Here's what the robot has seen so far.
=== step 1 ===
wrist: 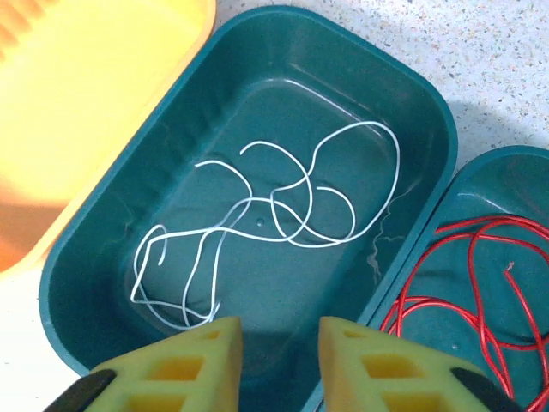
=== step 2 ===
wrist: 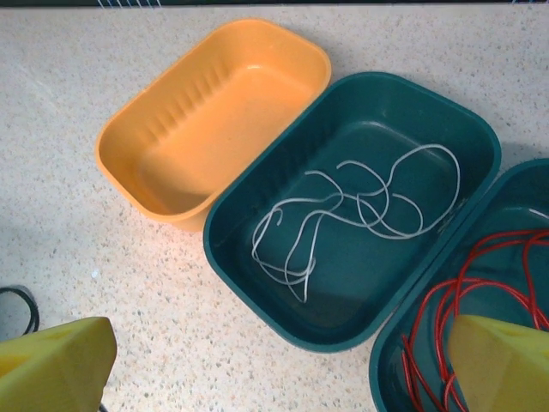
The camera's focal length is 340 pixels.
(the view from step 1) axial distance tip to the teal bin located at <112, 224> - 11.6 cm.
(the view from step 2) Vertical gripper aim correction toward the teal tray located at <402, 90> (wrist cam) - Up.
